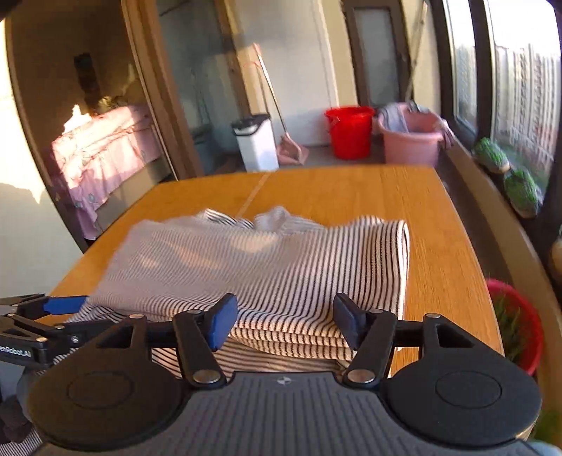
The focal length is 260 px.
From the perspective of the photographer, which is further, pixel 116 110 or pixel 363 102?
pixel 363 102

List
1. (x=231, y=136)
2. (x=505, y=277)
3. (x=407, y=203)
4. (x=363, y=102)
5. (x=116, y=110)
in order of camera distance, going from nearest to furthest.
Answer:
(x=407, y=203)
(x=505, y=277)
(x=116, y=110)
(x=363, y=102)
(x=231, y=136)

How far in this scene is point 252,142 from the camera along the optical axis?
1.486 metres

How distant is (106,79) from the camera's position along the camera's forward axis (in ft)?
7.914

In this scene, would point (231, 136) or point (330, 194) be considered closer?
point (330, 194)

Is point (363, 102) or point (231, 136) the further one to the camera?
point (231, 136)

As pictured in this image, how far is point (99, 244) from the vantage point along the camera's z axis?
0.355 metres

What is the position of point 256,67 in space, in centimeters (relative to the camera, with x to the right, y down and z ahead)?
(-19.2, -114.7, 147.8)

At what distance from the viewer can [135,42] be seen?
2.756 feet

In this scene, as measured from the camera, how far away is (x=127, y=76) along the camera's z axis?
7.763 feet

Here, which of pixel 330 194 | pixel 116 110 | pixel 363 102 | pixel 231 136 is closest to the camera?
pixel 330 194

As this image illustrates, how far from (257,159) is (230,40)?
0.997m

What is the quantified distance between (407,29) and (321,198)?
1746mm

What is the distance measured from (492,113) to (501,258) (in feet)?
2.255

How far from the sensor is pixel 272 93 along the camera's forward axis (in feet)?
5.079

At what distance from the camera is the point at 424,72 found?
1326 millimetres

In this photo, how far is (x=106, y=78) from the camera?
2.388 meters

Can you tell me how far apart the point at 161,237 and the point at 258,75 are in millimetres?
1757

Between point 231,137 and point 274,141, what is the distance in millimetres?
430

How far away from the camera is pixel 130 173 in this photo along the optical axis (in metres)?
1.487

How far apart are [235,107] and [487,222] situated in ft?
5.834

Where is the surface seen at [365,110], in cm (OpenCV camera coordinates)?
(53.7, -85.1, 154.1)

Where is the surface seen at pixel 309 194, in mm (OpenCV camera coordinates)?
(33, -57, 339)
